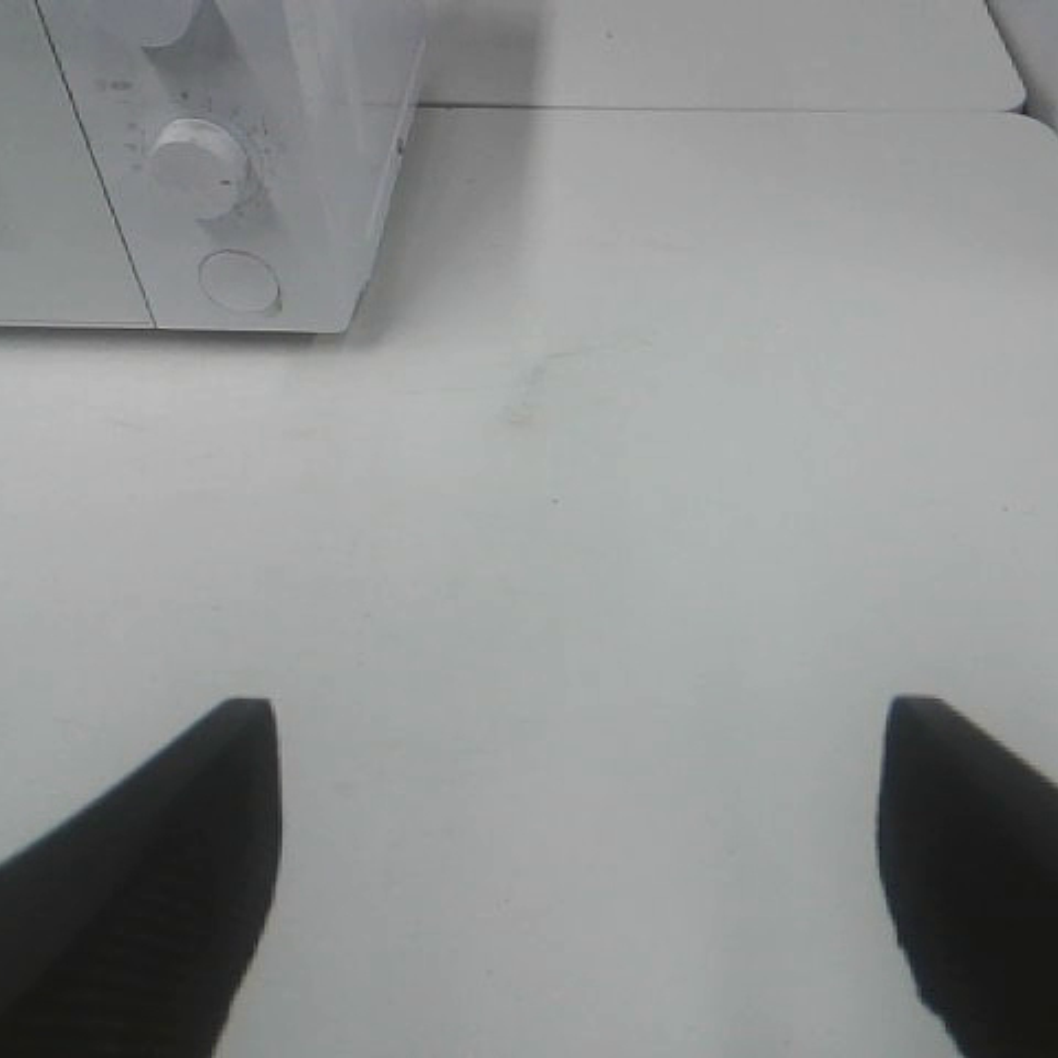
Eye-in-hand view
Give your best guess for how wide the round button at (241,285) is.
About 3.5 centimeters across.

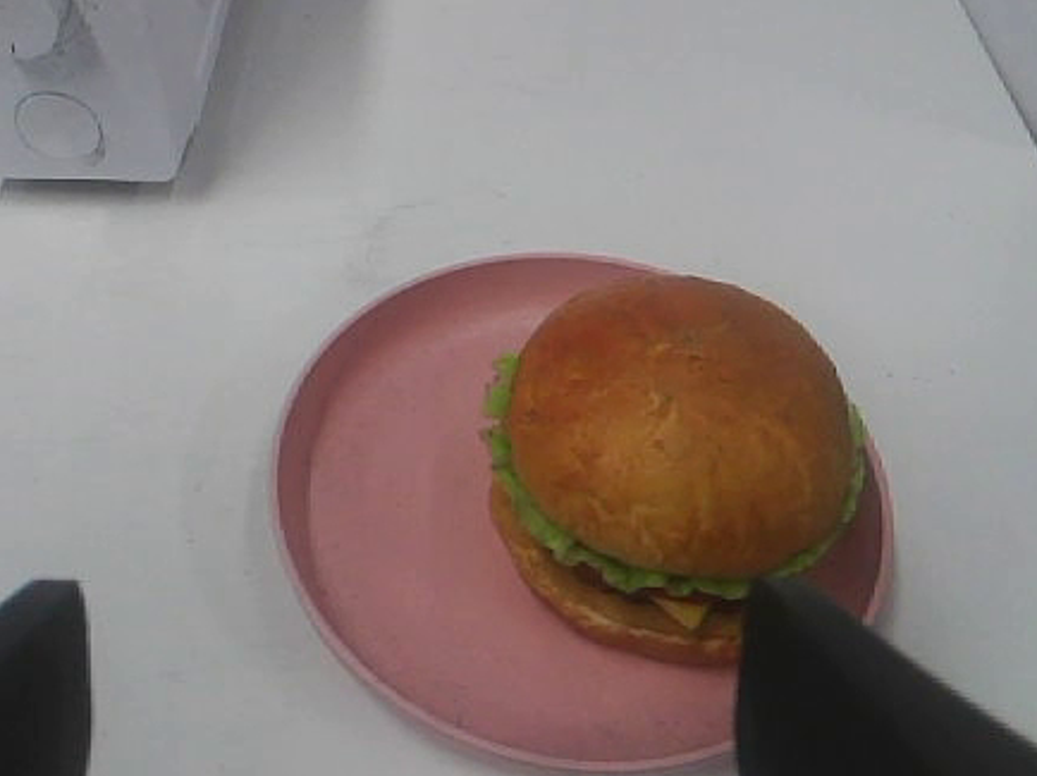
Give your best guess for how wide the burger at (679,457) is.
About 10.5 centimeters across.

